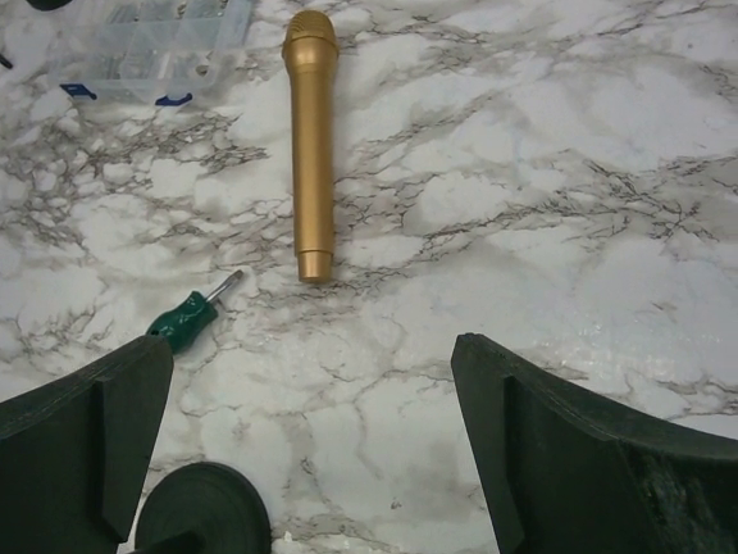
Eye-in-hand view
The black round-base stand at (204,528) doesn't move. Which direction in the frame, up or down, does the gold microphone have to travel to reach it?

down

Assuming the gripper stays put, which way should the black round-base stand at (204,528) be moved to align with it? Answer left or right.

right

